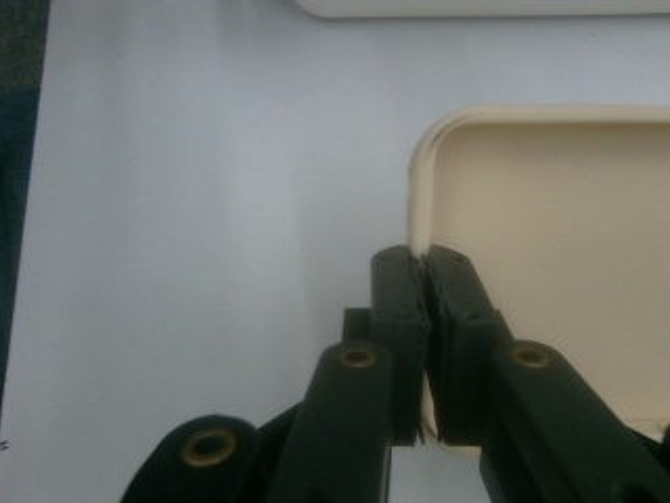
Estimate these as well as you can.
Measured from the camera, the closer of the beige case seen at (x=641, y=260) and the point at (x=287, y=382) is the beige case seen at (x=641, y=260).
Judging by eye, the point at (x=32, y=66) is 114.8cm from the camera.
The point at (x=300, y=76) is at a depth of 21.4cm.
The photo places the point at (x=631, y=244) at a depth of 11.1cm.
Checking the point at (x=331, y=263) against the point at (x=656, y=45), the farther from the camera turns out to be the point at (x=656, y=45).
distance from the beige case seen at (x=641, y=260) to the point at (x=300, y=76) is roughly 16.4cm
